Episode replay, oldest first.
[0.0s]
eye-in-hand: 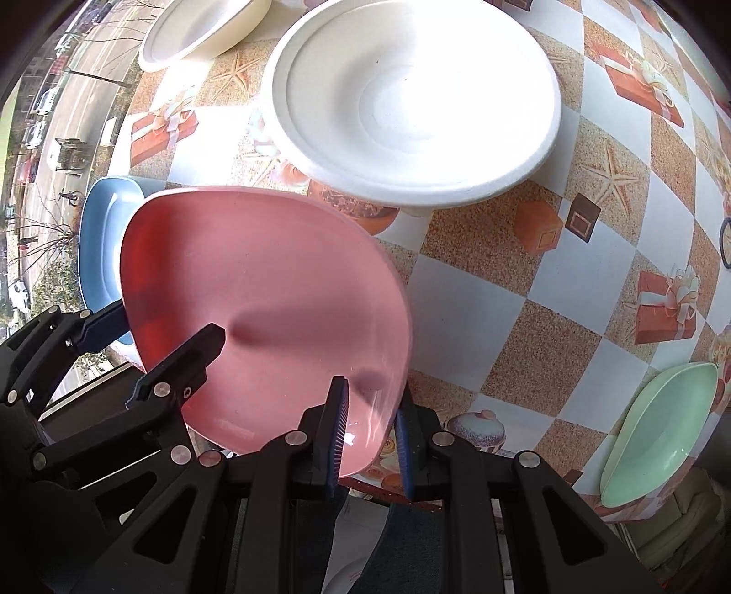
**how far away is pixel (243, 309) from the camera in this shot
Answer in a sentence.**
From the viewpoint of this photo, pixel (243, 309) is 12.7 centimetres away.

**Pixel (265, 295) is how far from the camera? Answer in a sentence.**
From where the picture was taken, pixel (265, 295) is about 12.2 centimetres away.

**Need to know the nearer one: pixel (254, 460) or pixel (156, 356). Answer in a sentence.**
Of pixel (254, 460) and pixel (156, 356), the one in front from the camera's view is pixel (254, 460).

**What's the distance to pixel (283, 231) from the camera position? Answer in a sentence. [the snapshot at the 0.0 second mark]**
In camera coordinates, pixel (283, 231) has a depth of 10.6 centimetres.

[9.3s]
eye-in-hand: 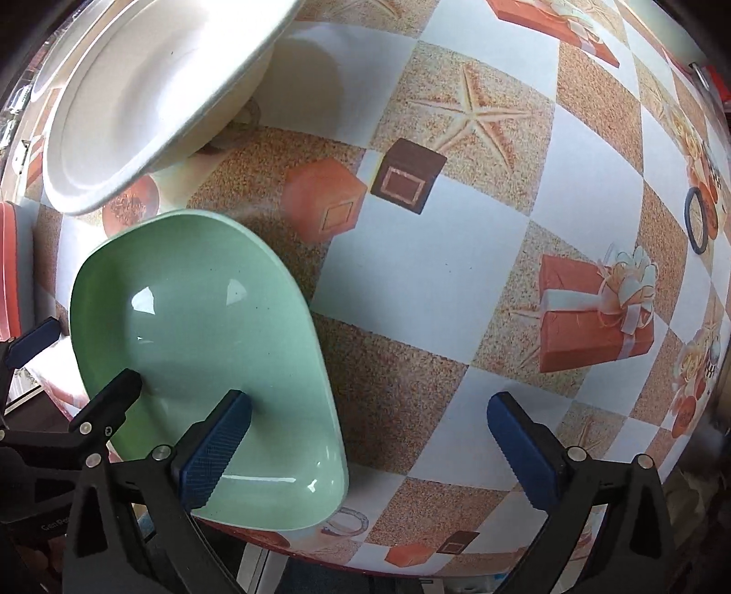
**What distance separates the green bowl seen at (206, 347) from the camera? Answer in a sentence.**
The camera is separated from the green bowl seen at (206, 347) by 10.7 centimetres.

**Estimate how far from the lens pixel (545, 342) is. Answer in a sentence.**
Pixel (545, 342) has a depth from the camera of 10.3 centimetres.

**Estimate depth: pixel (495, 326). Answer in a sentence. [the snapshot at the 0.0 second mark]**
The depth of pixel (495, 326) is 15.2 centimetres.

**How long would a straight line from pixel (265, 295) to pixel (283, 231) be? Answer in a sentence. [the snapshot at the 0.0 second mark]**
A straight line from pixel (265, 295) to pixel (283, 231) would be 3.2 centimetres long.

